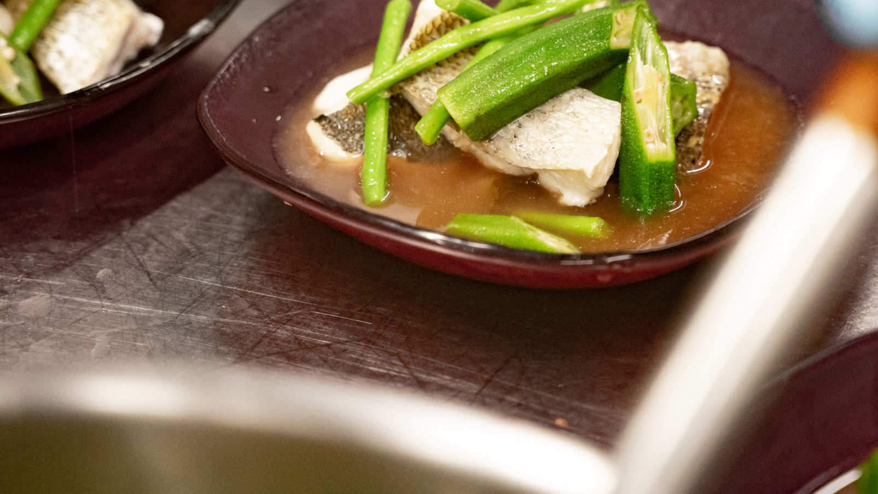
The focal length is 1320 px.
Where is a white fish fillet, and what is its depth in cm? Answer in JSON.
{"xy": [523, 141], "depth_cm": 39.9}
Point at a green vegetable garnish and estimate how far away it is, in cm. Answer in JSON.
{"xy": [479, 35], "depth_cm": 41.4}
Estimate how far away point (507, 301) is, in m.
0.386
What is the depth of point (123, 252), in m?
0.404
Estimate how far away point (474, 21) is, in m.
0.426
